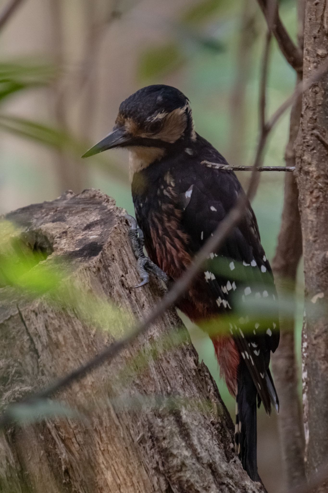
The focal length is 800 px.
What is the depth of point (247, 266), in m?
0.46
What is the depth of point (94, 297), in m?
0.36
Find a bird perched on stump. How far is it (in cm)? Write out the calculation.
Pixel: (180, 235)
Edge pixels: (144, 87), (256, 478)
Apparent size = √((256 - 144)² + (478 - 87)²) = 407 px
Real size ≈ 23.5 cm
Distance from the camera = focal length × real size / apparent size = 800 × 23.5 / 407 = 46.2 cm
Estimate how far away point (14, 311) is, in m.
0.35
